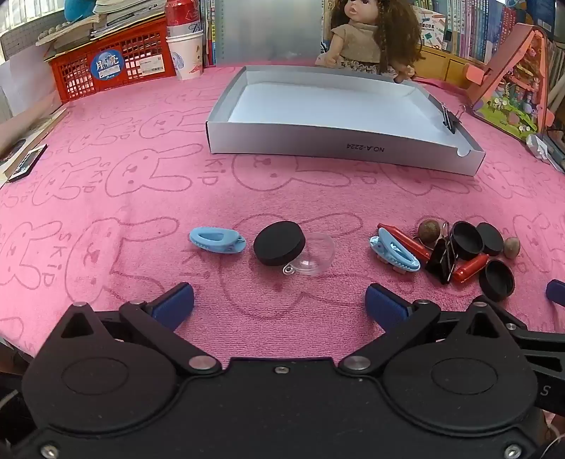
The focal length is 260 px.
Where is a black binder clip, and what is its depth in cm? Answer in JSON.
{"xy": [440, 259], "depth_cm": 15.7}
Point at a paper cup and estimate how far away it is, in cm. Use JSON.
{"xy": [186, 53], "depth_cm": 41.0}
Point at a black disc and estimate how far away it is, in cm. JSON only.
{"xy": [278, 242], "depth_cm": 16.6}
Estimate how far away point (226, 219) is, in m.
0.20
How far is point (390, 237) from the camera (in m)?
0.17
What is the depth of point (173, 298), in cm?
11.7
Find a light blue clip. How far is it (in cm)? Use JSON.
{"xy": [217, 240], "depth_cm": 16.9}
